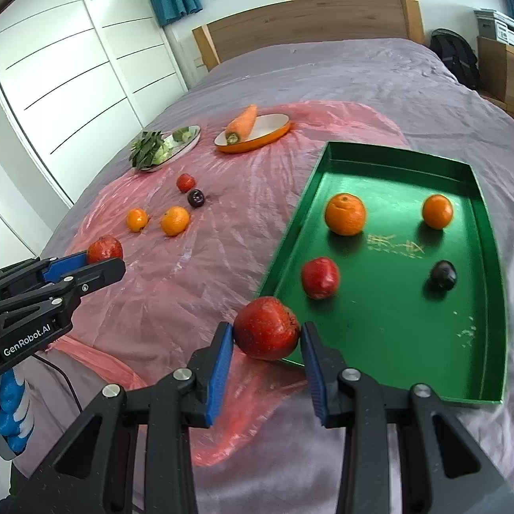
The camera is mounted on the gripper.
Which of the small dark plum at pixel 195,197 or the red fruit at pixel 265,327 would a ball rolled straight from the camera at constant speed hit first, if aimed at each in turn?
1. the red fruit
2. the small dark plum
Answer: 1.
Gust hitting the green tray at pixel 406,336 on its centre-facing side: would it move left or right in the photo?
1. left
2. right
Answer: 2.
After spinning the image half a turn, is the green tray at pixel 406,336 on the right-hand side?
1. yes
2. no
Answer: 2.
